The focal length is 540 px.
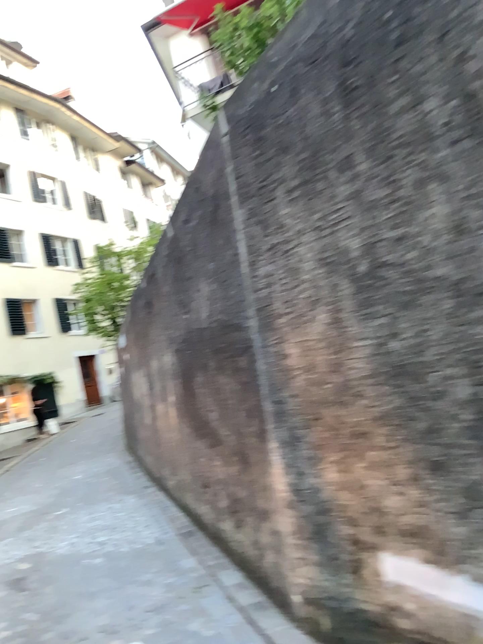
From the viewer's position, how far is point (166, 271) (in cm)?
499

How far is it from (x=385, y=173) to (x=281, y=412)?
4.17ft

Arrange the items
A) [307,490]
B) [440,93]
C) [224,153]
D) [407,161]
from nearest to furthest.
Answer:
[440,93] < [407,161] < [307,490] < [224,153]

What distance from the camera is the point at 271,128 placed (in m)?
2.62

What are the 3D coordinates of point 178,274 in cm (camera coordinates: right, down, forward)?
(-52, -34, 448)

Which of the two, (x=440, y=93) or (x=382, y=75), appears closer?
(x=440, y=93)

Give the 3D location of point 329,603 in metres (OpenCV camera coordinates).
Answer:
(0.40, 1.29, 2.40)

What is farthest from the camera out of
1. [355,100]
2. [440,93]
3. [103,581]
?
[103,581]

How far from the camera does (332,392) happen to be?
2324 millimetres

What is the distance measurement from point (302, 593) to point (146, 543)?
2.38 m

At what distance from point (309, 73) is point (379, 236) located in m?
0.86

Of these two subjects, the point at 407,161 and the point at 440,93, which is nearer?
the point at 440,93

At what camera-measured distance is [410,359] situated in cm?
193

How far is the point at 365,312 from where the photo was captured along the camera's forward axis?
6.97 ft

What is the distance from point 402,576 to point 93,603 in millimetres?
2450

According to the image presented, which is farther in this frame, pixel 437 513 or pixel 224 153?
pixel 224 153

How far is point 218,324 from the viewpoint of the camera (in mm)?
3484

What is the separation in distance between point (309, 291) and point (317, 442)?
2.25 feet

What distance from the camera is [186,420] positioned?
4.67m

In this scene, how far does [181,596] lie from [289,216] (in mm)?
2497

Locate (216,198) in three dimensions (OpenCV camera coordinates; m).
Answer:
(-0.15, -0.71, 3.29)

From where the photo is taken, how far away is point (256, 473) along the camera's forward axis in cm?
307

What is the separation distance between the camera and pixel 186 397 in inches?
180
